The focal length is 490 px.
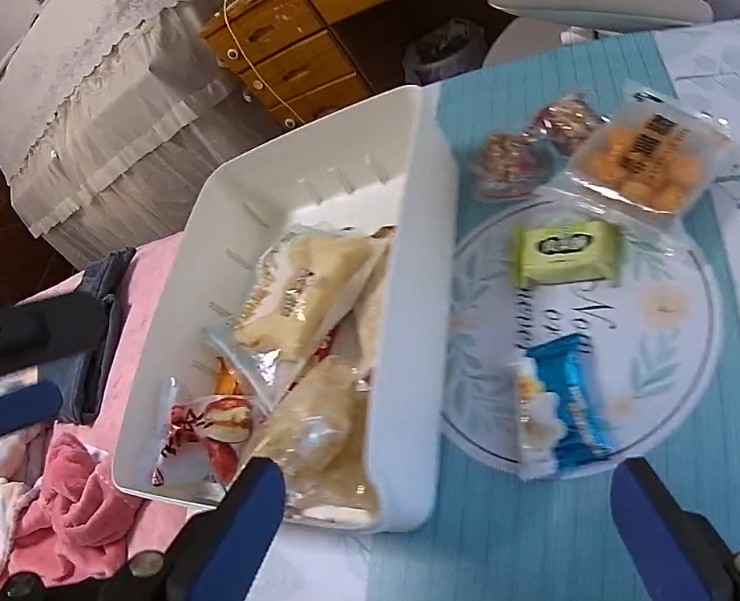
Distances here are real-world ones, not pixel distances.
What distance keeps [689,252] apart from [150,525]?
717 mm

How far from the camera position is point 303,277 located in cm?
35.9

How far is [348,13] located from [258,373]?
1041 millimetres

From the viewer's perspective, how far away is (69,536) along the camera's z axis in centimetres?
59.4

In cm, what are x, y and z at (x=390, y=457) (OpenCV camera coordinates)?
(0.9, 7.6, 23.0)

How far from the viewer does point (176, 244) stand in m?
0.95

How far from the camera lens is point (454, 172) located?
15.27 inches

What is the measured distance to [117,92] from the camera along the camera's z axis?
1306 millimetres

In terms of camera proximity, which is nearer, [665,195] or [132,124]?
[665,195]

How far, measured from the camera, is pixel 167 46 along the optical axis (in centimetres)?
121.8

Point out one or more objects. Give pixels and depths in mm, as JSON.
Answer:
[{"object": "blue packet", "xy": [561, 412], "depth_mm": 244}, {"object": "green packet", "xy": [565, 256], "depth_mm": 293}, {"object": "white bin", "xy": [414, 292], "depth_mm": 286}, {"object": "orange snack pack", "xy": [645, 155], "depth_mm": 265}]

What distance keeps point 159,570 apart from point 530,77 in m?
0.48

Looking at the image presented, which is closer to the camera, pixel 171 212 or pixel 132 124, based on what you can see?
pixel 132 124

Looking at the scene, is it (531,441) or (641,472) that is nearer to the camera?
(641,472)

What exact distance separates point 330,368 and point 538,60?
370 mm

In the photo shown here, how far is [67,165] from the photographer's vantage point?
1605 mm

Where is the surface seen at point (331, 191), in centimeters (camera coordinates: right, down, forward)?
(-3.9, -10.7, 47.4)

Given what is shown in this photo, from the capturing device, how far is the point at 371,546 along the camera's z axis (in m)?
0.28
